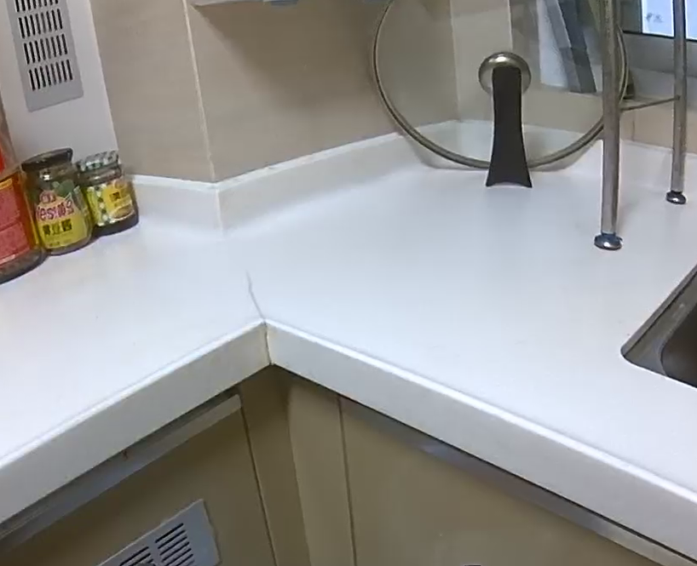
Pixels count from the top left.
Prompt: Which is nearer to us in this shot, the spot at pixel (267, 297) or the spot at pixel (149, 206)?
Response: the spot at pixel (267, 297)

Prompt: The spot at pixel (197, 380) vs the spot at pixel (192, 2): is the first one nearer the camera?
Response: yes

Prompt: Please report the distance between the lens and the spot at pixel (3, 562).
Response: 37.0 cm

Prompt: What's the camera's distance to the spot at pixel (489, 37)?
Response: 91.2 cm

Prompt: Say whether the spot at pixel (252, 176) is located less than 40 cm from the camera that shot this.
Response: no

